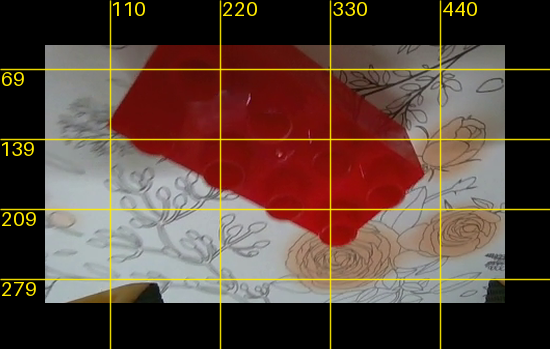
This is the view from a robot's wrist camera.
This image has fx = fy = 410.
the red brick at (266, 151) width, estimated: 0.04 m
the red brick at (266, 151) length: 0.06 m
